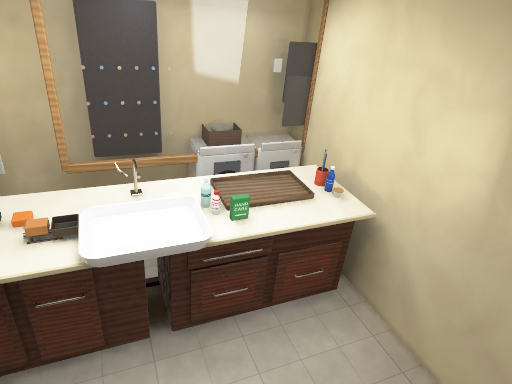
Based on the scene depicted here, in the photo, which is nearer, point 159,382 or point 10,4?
point 159,382

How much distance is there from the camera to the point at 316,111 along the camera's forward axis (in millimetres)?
3464

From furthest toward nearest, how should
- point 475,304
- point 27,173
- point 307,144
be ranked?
point 307,144, point 27,173, point 475,304

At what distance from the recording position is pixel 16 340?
207.6 centimetres

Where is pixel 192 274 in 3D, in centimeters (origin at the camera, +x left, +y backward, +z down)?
(41.6, -235.3, 54.0)

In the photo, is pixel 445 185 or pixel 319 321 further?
pixel 319 321

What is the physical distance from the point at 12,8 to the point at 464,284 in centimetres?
354.3

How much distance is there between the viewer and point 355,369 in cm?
250.5

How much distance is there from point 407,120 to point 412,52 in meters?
0.44

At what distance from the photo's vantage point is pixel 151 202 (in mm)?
2358

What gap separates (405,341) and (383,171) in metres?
1.29

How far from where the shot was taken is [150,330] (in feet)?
8.64

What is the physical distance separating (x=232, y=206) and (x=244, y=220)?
14.4 centimetres

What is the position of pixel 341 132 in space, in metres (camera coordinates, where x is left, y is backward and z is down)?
(-0.747, -3.141, -0.520)

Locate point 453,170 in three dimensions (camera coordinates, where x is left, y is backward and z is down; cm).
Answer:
(-119.3, -217.1, -13.0)

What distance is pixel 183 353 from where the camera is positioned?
2493 millimetres

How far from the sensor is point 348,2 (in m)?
2.86

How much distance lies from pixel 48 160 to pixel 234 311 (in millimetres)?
2062

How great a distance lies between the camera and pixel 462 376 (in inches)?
89.82

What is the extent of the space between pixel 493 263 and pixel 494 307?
25.6 centimetres

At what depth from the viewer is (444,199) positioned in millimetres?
2253

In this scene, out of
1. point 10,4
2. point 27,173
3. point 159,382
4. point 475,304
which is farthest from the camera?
point 27,173

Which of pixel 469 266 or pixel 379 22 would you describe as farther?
pixel 379 22
